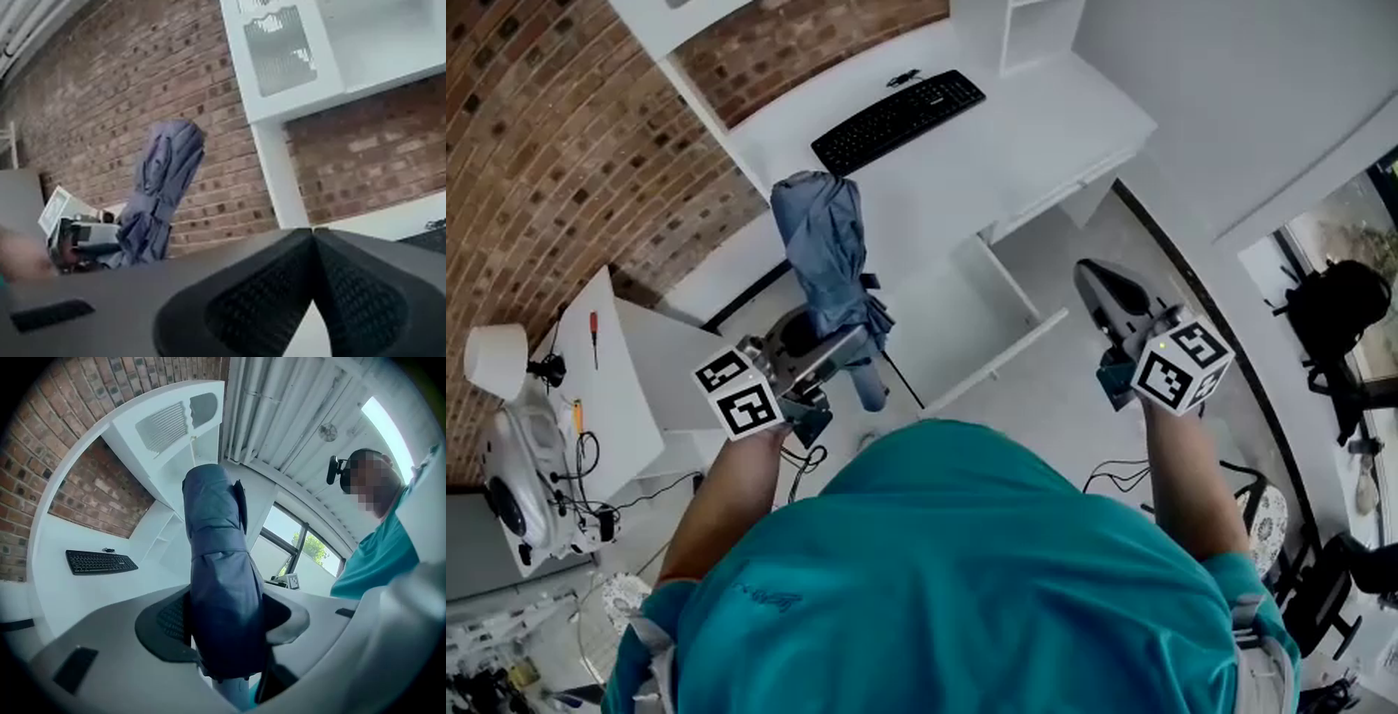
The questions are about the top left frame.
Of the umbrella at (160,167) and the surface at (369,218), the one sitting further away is the surface at (369,218).
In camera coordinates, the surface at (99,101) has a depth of 1.599 m.
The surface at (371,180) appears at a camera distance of 0.861 m.
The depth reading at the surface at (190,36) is 1.162 m.
